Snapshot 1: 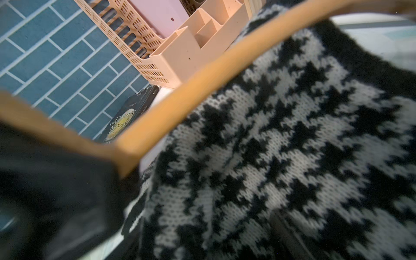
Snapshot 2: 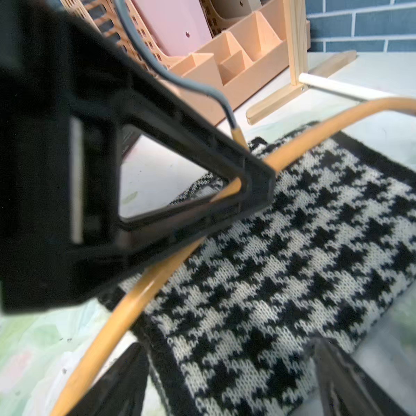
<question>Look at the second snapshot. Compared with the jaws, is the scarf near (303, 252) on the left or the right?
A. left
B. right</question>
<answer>B</answer>
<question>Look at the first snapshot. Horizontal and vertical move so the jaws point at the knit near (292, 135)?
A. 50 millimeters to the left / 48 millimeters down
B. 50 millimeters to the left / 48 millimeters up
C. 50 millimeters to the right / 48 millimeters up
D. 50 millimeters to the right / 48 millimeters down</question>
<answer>C</answer>
